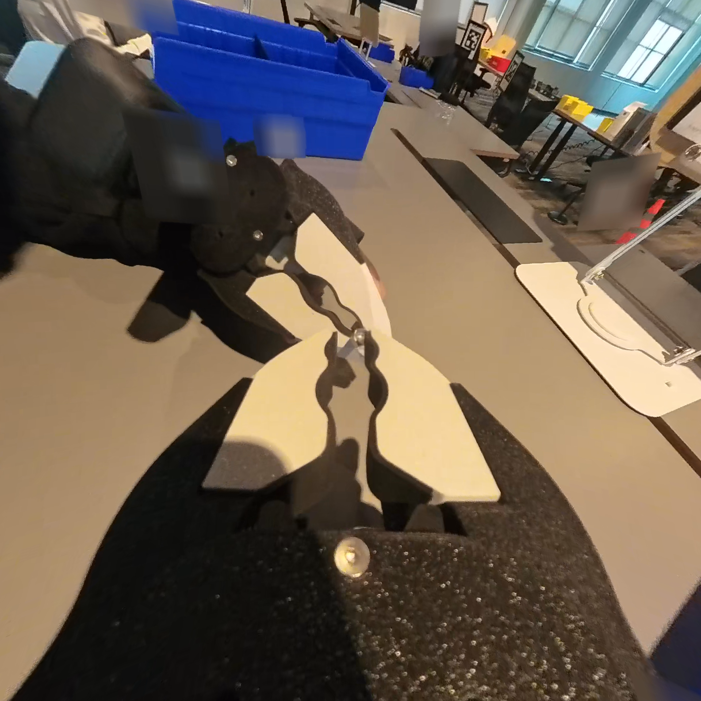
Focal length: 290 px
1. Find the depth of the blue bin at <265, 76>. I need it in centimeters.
34.6 centimeters
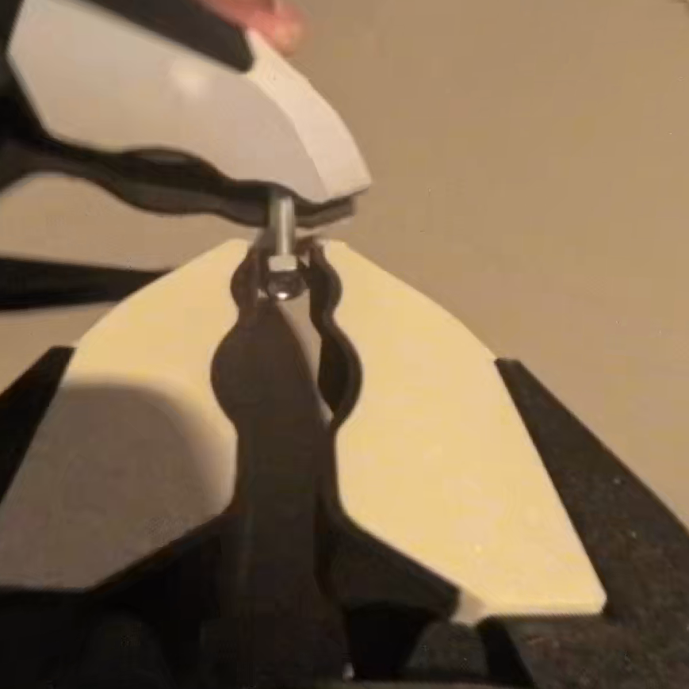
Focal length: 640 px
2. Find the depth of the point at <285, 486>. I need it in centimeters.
16.6 centimeters
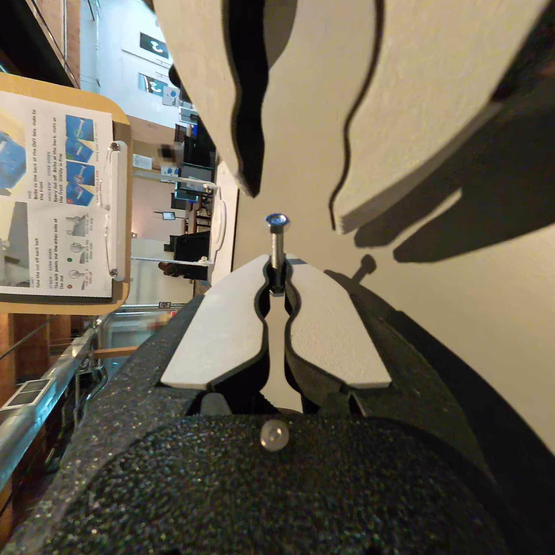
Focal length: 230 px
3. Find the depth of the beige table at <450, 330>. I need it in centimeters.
8.8 centimeters
